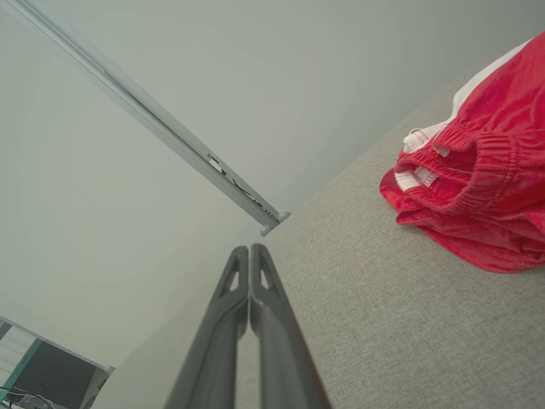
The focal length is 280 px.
1. How much further from the camera does the dark box @ (46,378) appear to be than the bunched red garment @ (512,165)? Answer in inches.
55.3 inches
2. Tell me the distance between the camera and point (171,236). Answer in inches.
33.4 inches
3. Given point (356,242) and point (32,385), return the one farther from the camera.
point (32,385)
4. In terms of depth, which comes first from the camera: point (47,370) or point (325,257)?
point (325,257)
5. I need to know: is point (390,230) nearer the camera than point (21,78) is?
yes
